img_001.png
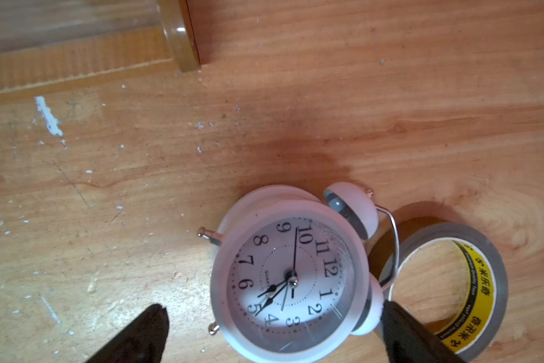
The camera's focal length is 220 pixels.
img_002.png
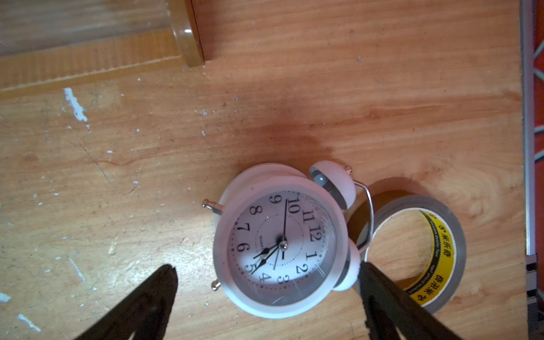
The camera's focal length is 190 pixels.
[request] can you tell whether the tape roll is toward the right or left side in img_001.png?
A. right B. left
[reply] A
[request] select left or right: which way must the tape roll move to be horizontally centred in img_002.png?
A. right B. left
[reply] B
